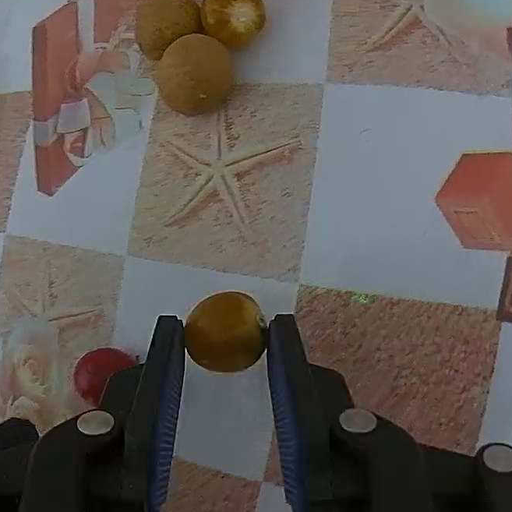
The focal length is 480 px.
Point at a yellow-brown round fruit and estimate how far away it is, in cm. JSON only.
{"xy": [226, 342], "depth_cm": 11.7}
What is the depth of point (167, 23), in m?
0.157
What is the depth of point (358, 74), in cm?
14.9
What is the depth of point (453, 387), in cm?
12.2
